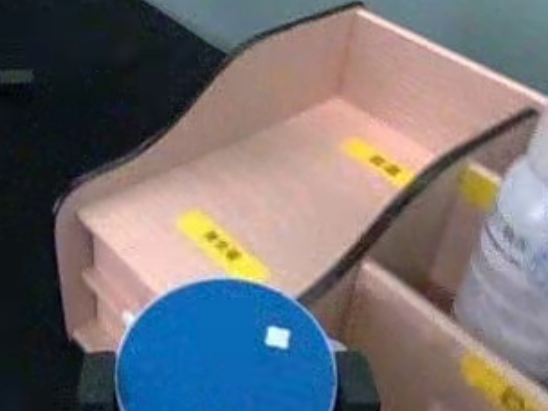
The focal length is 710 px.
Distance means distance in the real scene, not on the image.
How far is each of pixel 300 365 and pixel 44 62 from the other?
478 mm

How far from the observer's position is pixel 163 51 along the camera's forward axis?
598 millimetres

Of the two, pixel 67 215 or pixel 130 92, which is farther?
pixel 130 92

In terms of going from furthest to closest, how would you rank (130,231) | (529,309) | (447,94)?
(447,94), (130,231), (529,309)

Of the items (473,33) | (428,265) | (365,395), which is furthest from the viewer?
(473,33)

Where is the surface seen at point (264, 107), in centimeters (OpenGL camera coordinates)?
(-0.6, 5.1, -36.5)

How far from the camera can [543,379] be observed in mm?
259

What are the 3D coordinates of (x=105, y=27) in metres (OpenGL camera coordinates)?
(-0.152, 0.160, -0.619)

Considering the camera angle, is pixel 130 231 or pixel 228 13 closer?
pixel 130 231

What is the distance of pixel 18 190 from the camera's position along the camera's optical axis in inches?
17.32

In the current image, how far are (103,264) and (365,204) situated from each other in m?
0.124

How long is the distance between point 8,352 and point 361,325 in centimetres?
17.9

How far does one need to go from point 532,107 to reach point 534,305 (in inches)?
4.61

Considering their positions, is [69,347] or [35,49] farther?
[35,49]

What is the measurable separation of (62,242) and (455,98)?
0.198m

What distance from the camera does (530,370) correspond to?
0.837 ft

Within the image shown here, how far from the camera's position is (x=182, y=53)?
599 millimetres

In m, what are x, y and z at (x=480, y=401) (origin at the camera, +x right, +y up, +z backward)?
(0.069, -0.066, -0.255)

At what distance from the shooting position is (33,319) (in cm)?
36.4

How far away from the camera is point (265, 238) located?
31.1cm

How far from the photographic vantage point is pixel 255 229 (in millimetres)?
314

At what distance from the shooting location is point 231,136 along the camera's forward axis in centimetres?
35.7

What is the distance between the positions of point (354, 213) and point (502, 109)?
0.270 feet
